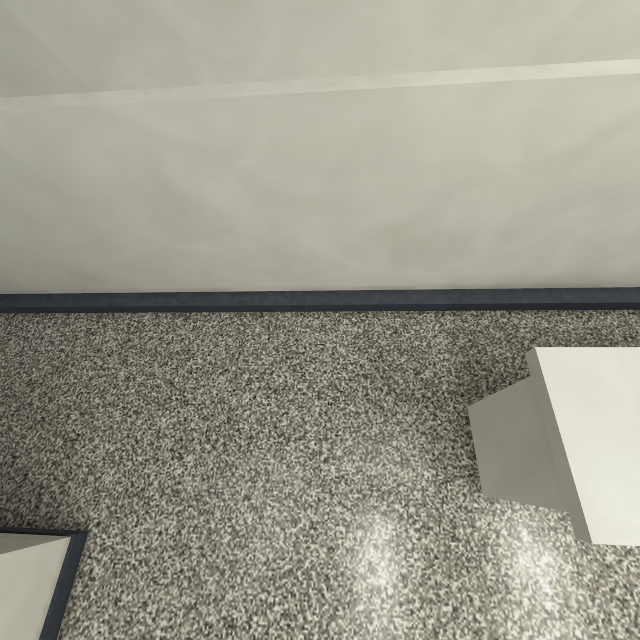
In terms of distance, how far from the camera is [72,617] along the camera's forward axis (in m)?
1.354

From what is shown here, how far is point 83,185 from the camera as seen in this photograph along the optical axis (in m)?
1.220

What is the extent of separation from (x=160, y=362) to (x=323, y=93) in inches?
64.85

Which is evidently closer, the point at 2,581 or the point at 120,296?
the point at 2,581

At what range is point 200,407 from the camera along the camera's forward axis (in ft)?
5.642

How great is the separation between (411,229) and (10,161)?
1.587 metres

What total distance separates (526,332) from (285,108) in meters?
1.713

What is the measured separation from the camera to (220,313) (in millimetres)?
1974

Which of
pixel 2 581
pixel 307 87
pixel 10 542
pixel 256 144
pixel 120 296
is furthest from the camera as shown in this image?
pixel 120 296

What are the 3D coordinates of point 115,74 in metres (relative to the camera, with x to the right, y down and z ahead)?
(-0.912, -1.095, 1.368)

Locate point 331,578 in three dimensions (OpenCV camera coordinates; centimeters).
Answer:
(5.1, 114.0, 135.3)

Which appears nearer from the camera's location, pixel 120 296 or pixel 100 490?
pixel 100 490

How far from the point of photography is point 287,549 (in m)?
1.409

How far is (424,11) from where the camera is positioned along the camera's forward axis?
1.152 meters

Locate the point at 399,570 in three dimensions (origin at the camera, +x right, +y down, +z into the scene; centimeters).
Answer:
(35.0, 110.2, 134.9)

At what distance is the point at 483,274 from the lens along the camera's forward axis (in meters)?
1.692

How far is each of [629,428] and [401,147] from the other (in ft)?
3.494

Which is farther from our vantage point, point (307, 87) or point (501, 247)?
point (501, 247)

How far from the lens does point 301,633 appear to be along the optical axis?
128.1 centimetres

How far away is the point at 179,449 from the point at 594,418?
1.748 meters

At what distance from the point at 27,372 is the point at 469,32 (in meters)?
2.873

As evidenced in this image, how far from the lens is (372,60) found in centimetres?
129.4

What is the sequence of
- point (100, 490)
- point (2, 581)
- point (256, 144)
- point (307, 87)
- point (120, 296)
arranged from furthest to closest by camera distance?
1. point (120, 296)
2. point (100, 490)
3. point (2, 581)
4. point (256, 144)
5. point (307, 87)
